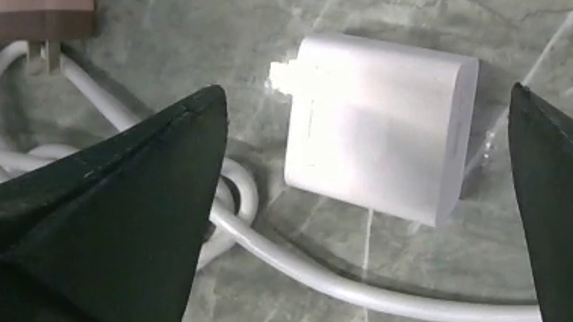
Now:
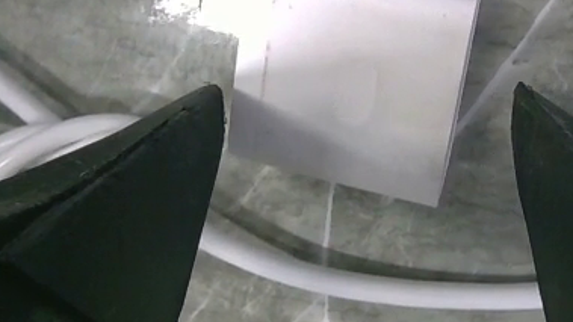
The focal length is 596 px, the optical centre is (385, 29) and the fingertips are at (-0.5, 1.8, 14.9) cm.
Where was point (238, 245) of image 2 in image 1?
[296, 264]
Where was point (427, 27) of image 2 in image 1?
[427, 85]
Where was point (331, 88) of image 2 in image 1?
[356, 132]
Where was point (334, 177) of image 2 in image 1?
[360, 200]
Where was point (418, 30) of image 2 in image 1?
[420, 88]
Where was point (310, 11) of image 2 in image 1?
[342, 74]
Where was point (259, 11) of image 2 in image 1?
[306, 75]
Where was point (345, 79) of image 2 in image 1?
[366, 125]
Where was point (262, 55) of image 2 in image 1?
[308, 107]
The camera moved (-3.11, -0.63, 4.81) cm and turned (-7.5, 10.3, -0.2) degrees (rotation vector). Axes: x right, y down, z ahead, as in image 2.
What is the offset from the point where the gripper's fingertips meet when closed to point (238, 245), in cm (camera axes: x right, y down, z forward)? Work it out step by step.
In image 1: (296, 264)
Lens distortion: small
Corrected for the turn = (296, 264) rotated by (7.5, -10.3, 0.2) degrees = (188, 185)
Shift in y = 185 − 245 = -60 px
Pixels from centre = 185 − 29 = 156 px
Depth = (focal length × move down − pixels from centre × move ahead) / shift = (596 × (-0.63) − 156 × 4.81) / (-60) = (-375.48 − 750.36) / (-60) = -1125.84 / (-60) = 18.8 cm
Right of the camera = (x − centre x) × depth / focal length = (238 − 385) × 18.8 / 596 = -4.6 cm
Down from the camera = (y − centre y) × depth / focal length = (245 − 29) × 18.8 / 596 = 6.8 cm
Offset = (right, down, depth) − fingertips = (-4.6, 6.8, 18.8) − (-0.5, 1.8, 14.9) = (-4.1, 5.0, 3.9) cm
Is that point where the fingertips would close? no
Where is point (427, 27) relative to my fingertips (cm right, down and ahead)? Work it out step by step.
In image 1: (427, 85)
Lens distortion: small
Corrected for the turn = (427, 85) rotated by (7.5, -10.3, 0.2) degrees = (319, 7)
Shift in x = 319 − 427 = -108 px
Pixels from centre = 319 − 385 = -66 px
Depth = (focal length × move right − pixels from centre × move ahead) / shift = (596 × (-3.11) − (-66) × 4.81) / (-108) = (-1853.56 − (-317.46)) / (-108) = -1536.1 / (-108) = 14.2 cm
Right of the camera = (x − centre x) × depth / focal length = (427 − 385) × 14.2 / 596 = 1.0 cm
Down from the camera = (y − centre y) × depth / focal length = (27 − 29) × 14.2 / 596 = 0.0 cm
Offset = (right, down, depth) − fingertips = (1.0, 0.0, 14.2) − (-0.5, 1.8, 14.9) = (1.5, -1.8, -0.7) cm
Is that point where the fingertips would close? maybe
